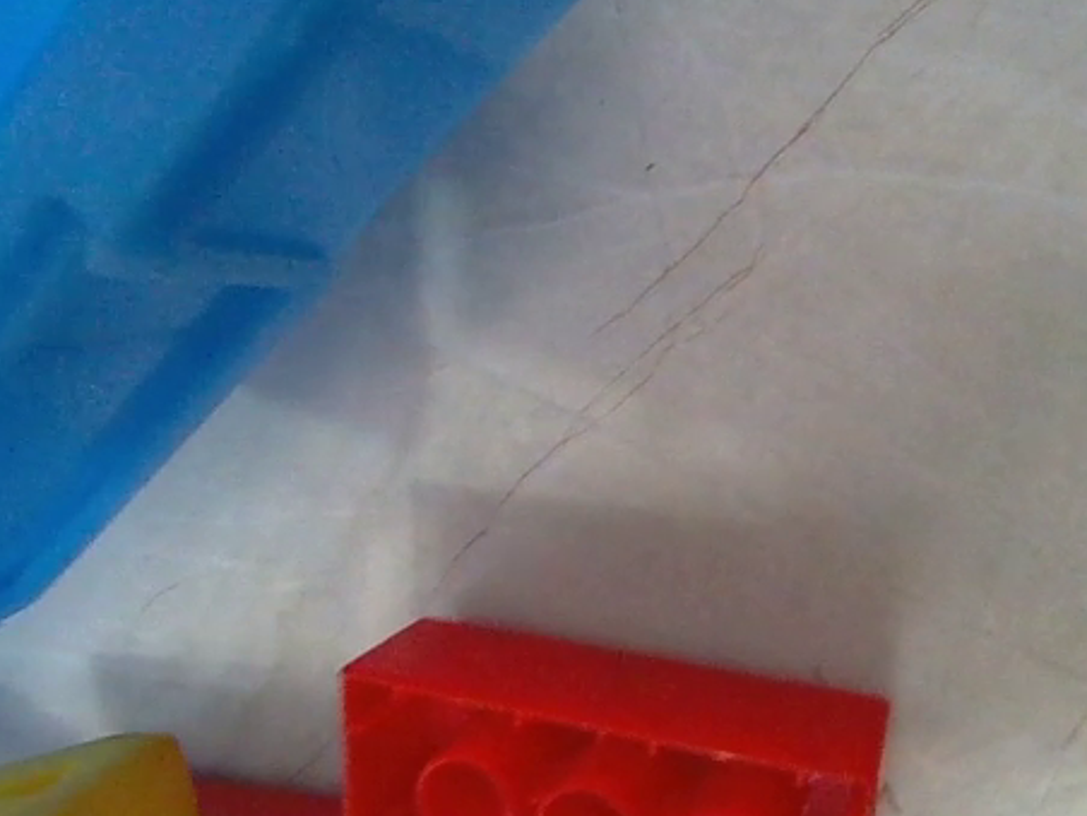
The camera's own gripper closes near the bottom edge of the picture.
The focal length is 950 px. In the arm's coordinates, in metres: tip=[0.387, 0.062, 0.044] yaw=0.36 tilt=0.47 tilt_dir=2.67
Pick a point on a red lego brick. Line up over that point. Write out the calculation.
Red lego brick: at (607, 797)
Spot straight below the gripper: (705, 713)
Gap right in the image ≈ -0.011 m
Gap up in the image ≈ -0.009 m
Image right, in the arm's axes = (cos(yaw), sin(yaw)) = (cos(0.36), sin(0.36)) = (0.936, 0.352)
Image up, in the arm's axes = (-sin(yaw), cos(yaw)) = (-0.352, 0.936)
Move = gap right · image right + gap up · image up = -0.011 · (0.936, 0.352) + (-0.009) · (-0.352, 0.936) = (-0.007, -0.012) m
Goal = tip + move = (0.387, 0.062) + (-0.007, -0.012) = (0.380, 0.050) m
Length of the move = √((-0.007)² + (-0.012)²) = 0.014 m
Lined up already (within 0.02 m)? 0.014 < 0.02, so yes
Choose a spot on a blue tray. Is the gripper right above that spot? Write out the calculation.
Blue tray: at (102, 208)
Spot straight below the gripper: (705, 713)
Gap right in the image ≈ -0.037 m
Gap up in the image ≈ 0.055 m
Image right, in the arm's axes = (cos(yaw), sin(yaw)) = (cos(0.36), sin(0.36)) = (0.936, 0.352)
Image up, in the arm's axes = (-sin(yaw), cos(yaw)) = (-0.352, 0.936)
Move = gap right · image right + gap up · image up = -0.037 · (0.936, 0.352) + 0.055 · (-0.352, 0.936) = (-0.054, 0.038) m
Goal = tip + move = (0.387, 0.062) + (-0.054, 0.038) = (0.333, 0.100) m
Length of the move = √((-0.054)² + 0.038²) = 0.066 m
Lined up (within 0.02 m)? 0.066 ≥ 0.02, so no
